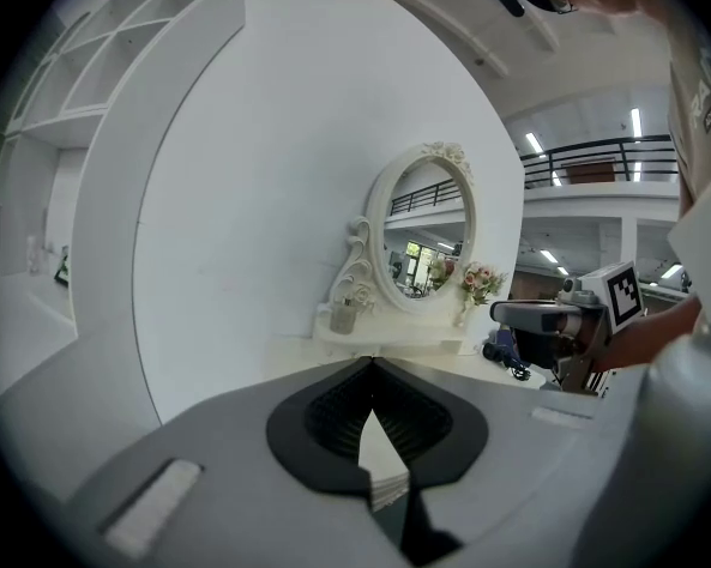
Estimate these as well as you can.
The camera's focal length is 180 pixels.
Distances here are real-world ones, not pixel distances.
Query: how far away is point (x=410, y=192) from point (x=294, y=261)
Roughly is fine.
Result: 48 centimeters
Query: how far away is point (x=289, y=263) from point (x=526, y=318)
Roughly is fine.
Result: 56 centimeters
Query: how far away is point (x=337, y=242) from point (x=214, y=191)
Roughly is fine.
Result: 41 centimeters
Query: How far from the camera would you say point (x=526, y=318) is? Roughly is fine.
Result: 15 centimeters
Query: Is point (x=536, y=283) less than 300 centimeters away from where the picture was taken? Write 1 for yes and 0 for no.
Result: 0
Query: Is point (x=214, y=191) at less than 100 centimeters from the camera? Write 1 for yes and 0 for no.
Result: 1
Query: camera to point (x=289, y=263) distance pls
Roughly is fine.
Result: 54 centimeters
